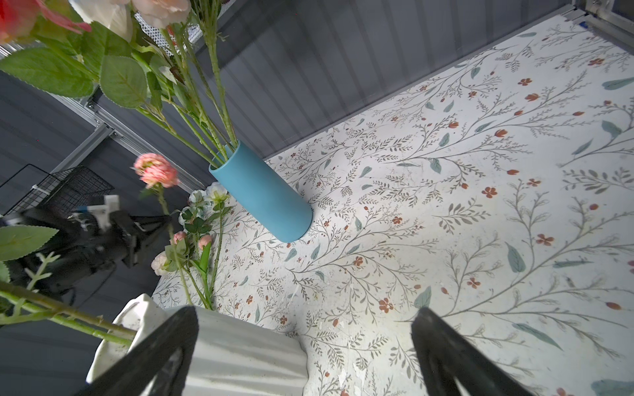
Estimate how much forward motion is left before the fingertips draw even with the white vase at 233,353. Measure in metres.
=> Around 0.075 metres to go.
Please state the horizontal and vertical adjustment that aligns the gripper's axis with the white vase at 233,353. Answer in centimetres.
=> Shift 7.3 centimetres left and 15.6 centimetres down.
